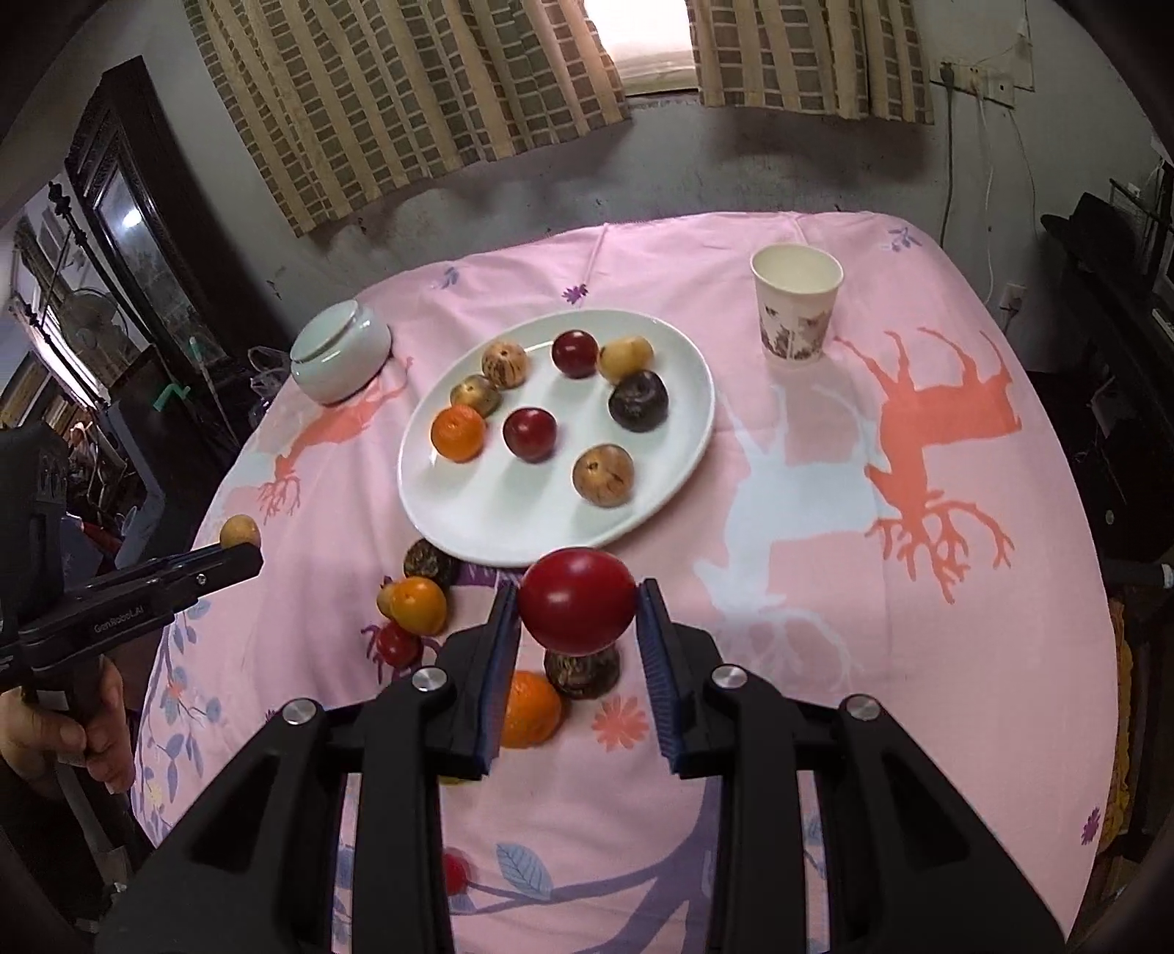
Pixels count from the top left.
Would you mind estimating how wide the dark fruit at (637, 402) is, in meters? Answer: The dark fruit at (637, 402): about 0.04 meters.
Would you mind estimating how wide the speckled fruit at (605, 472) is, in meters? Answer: The speckled fruit at (605, 472): about 0.04 meters.
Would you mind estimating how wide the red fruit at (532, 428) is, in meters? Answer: The red fruit at (532, 428): about 0.04 meters.
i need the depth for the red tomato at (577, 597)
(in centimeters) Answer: Roughly 12 centimeters.
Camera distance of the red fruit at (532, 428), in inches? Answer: The camera is 13 inches from the red fruit at (532, 428).
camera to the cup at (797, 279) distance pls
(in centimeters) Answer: 31 centimeters.
